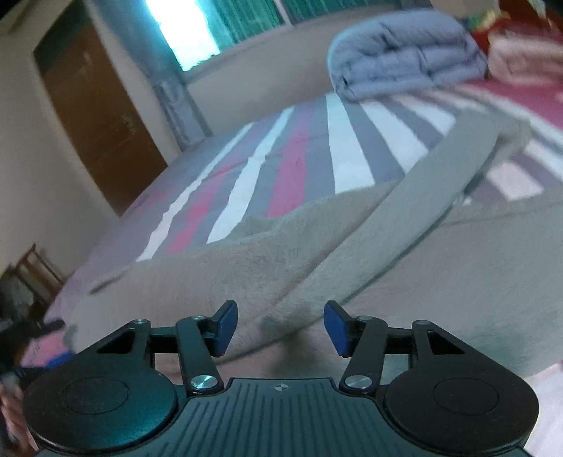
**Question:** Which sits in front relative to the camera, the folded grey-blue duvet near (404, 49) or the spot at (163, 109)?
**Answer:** the folded grey-blue duvet near (404, 49)

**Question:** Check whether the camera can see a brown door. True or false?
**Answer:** true

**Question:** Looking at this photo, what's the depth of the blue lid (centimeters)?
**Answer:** I can't see the blue lid here.

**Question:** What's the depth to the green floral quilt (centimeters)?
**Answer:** I don't see a green floral quilt.

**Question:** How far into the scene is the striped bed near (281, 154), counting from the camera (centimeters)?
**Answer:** 50.2cm

